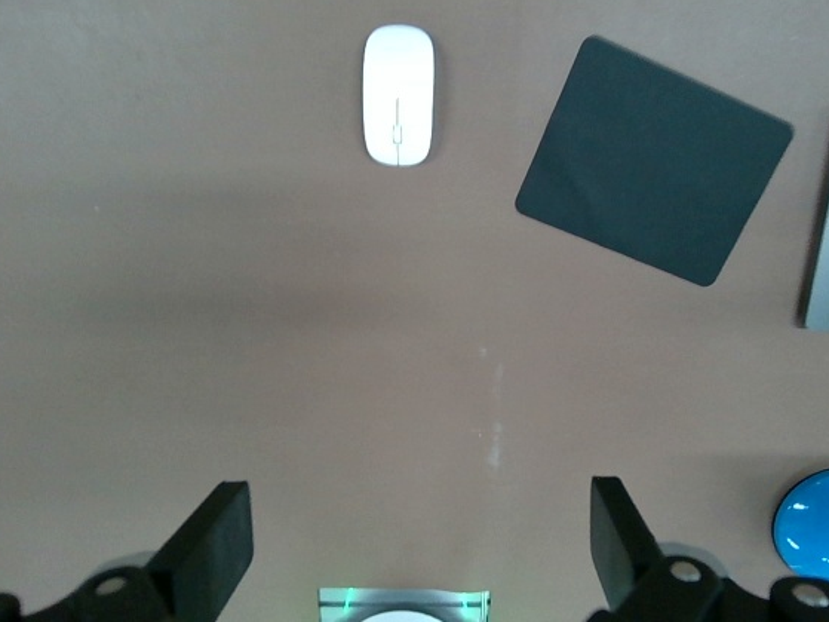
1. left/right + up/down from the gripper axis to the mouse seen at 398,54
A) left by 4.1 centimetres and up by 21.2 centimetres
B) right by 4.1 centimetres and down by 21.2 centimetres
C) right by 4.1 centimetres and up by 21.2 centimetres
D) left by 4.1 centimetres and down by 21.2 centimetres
A) left by 4.1 centimetres and up by 21.2 centimetres
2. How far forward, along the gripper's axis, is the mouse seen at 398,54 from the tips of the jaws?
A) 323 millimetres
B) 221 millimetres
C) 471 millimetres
A) 323 millimetres
